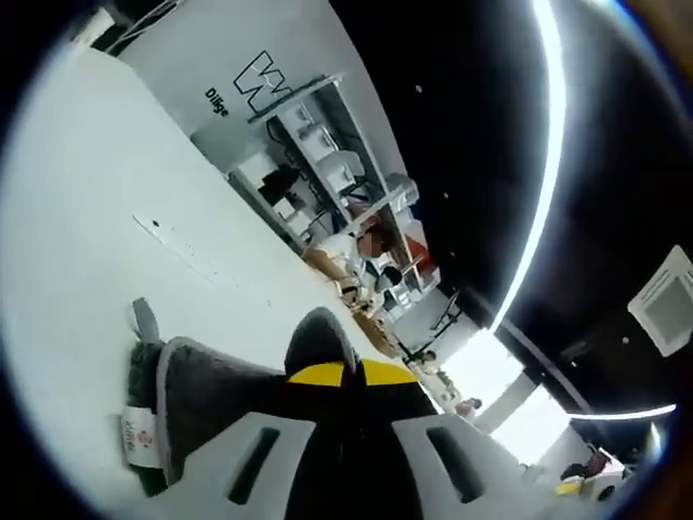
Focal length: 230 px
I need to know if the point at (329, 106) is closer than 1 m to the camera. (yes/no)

No.

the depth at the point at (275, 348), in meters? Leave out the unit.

0.3

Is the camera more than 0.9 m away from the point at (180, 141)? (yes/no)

No.

